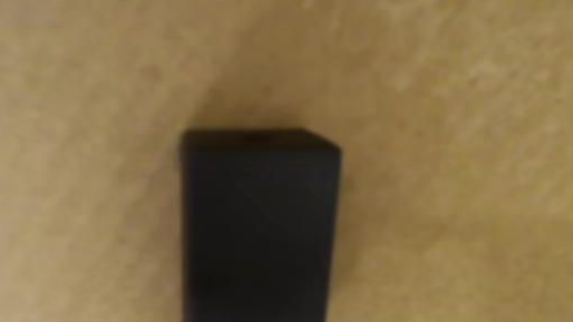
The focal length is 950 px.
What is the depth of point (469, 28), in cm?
16.1
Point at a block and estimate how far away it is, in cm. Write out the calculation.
Position in the image: (260, 260)
Edge pixels: (185, 262), (331, 262)
Size in the image = 331 - 185 = 146 px
Actual size ≈ 2.4 cm
Distance = focal length × actual size / size in the image = 950 × 2.4 / 146 = 15.6 cm
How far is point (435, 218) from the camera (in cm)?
17.3
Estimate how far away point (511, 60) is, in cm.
16.5
